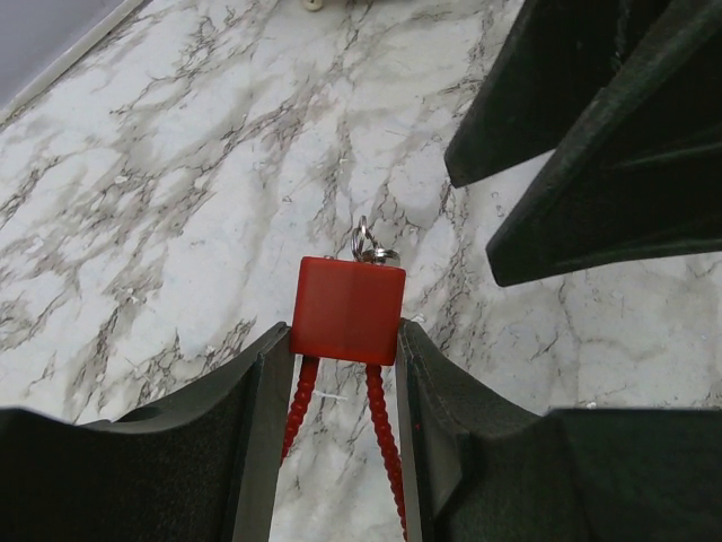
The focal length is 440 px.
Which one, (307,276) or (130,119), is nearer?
(307,276)

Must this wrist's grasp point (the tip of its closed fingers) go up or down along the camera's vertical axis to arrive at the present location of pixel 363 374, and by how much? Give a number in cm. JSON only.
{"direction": "down", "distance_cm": 4.7}

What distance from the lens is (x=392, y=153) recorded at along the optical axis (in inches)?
14.60

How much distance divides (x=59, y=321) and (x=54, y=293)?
25mm

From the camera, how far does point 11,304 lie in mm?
338

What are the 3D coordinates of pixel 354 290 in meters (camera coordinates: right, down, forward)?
(-0.003, 0.004, 0.133)

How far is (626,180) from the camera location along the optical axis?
0.313 ft

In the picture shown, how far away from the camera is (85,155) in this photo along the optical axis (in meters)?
0.395

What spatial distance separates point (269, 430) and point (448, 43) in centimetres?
42.2

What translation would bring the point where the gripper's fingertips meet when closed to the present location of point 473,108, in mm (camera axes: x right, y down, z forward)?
(45, -77, 4)

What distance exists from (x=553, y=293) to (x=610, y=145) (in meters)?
0.237

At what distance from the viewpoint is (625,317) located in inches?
11.83

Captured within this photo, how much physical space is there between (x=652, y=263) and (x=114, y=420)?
391 mm

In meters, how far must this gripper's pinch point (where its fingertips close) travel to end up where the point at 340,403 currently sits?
0.156

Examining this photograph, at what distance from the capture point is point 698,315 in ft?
0.977

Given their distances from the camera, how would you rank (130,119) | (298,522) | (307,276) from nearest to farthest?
(307,276), (298,522), (130,119)

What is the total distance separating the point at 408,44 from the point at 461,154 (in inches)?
12.56

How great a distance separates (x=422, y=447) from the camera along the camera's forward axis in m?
0.079

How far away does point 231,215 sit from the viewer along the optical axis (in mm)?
356

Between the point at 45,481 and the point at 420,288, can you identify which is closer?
the point at 45,481

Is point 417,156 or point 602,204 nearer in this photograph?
point 602,204

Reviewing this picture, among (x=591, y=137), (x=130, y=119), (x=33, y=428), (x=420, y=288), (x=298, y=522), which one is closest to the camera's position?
(x=33, y=428)

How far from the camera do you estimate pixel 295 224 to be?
34.9cm

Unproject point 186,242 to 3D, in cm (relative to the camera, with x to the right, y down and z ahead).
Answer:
(-14.1, -2.8, 34.9)

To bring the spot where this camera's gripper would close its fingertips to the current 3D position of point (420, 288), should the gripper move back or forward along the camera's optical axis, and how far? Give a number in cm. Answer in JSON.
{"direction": "forward", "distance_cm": 17.1}

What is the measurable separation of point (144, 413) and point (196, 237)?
29.7 cm

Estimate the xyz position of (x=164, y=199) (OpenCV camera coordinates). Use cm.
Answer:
(-16.8, -6.5, 36.8)
